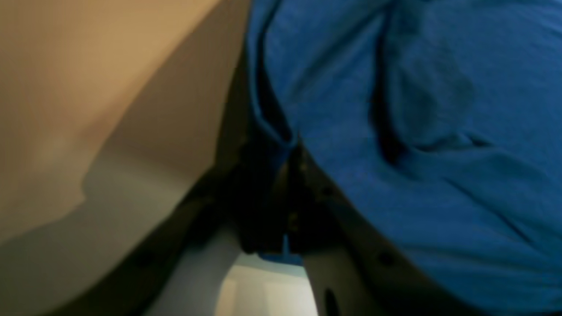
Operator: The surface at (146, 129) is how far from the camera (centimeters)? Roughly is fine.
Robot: 14 cm
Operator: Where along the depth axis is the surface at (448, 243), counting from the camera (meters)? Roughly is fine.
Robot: 0.18 m
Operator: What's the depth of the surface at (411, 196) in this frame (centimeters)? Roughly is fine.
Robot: 17 cm
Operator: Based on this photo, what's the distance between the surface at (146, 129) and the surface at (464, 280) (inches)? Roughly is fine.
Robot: 8 in
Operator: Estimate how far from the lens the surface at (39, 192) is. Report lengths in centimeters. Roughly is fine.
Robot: 12 cm
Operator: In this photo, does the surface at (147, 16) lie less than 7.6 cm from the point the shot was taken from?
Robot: No
